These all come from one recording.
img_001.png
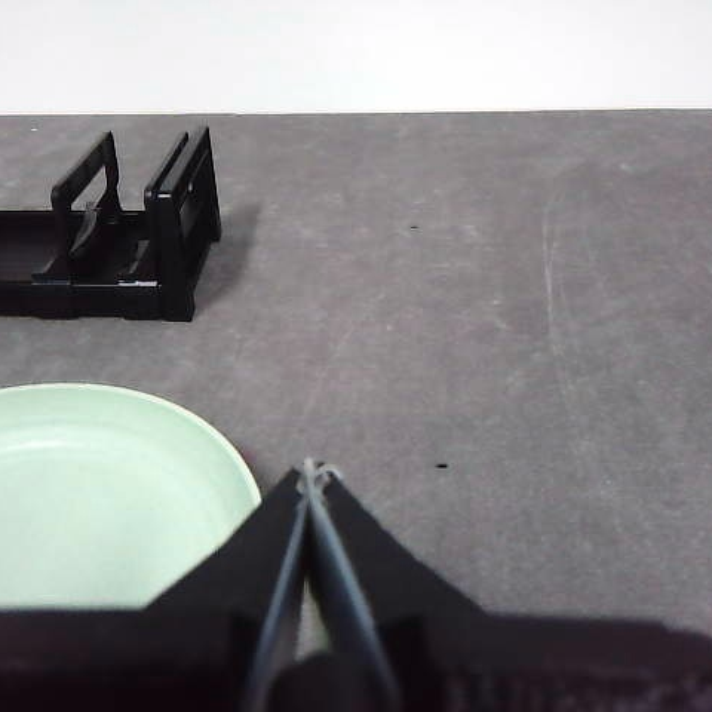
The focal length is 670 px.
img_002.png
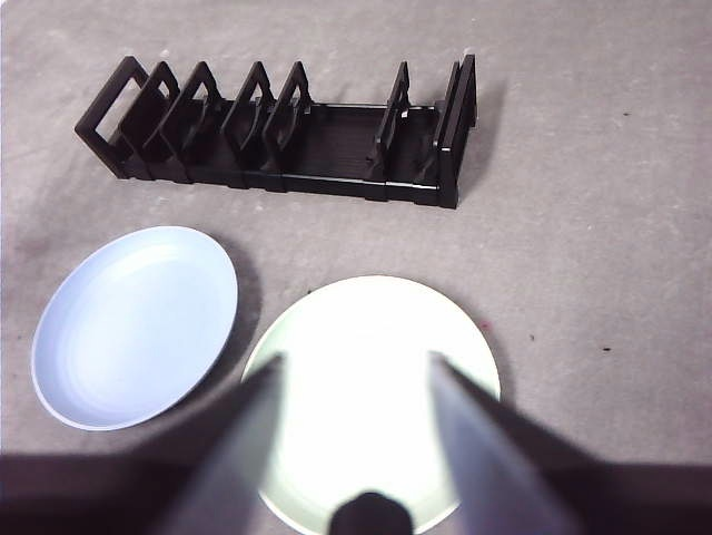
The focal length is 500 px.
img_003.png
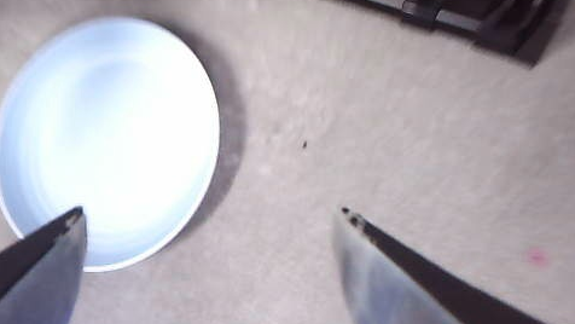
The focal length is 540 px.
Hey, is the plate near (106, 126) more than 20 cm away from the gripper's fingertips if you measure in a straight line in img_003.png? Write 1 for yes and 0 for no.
1
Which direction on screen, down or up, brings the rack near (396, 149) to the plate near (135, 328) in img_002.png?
down
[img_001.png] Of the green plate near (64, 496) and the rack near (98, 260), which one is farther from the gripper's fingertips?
rack
